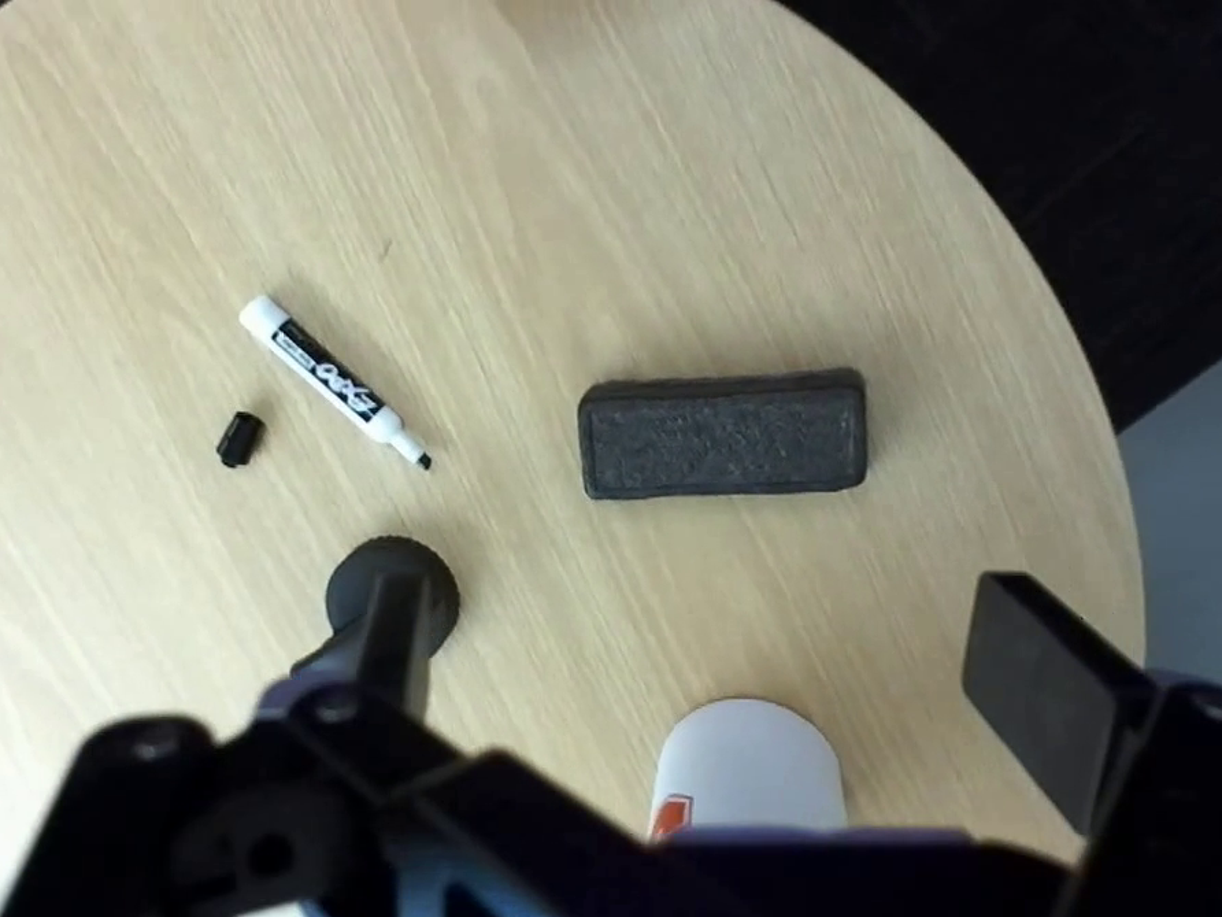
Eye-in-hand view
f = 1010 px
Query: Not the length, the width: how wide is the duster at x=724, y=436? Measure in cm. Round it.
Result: About 5 centimeters, judging by the image.
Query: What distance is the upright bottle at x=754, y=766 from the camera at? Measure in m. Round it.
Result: The upright bottle at x=754, y=766 sits about 0.45 meters away.
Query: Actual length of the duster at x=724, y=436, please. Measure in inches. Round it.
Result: Somewhere around 5 inches.
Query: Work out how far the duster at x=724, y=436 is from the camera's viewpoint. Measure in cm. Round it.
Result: Close to 44 centimeters.
